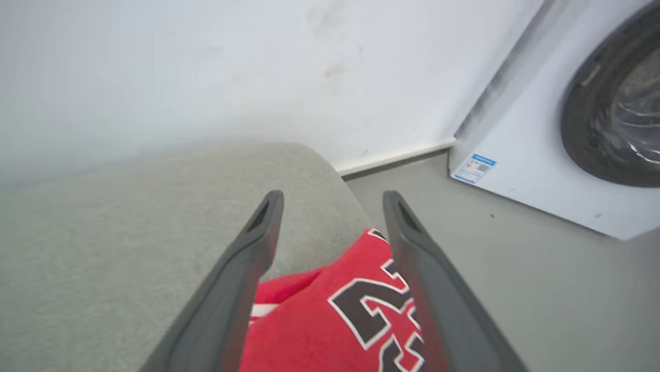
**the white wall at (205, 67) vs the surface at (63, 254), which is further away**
The white wall at (205, 67)

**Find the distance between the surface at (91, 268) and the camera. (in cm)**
19.7 cm

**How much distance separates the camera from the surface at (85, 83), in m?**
0.316 m

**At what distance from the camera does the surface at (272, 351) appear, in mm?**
186 mm

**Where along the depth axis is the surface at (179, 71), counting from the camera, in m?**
0.362 m

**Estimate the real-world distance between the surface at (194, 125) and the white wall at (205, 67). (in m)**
0.102 m

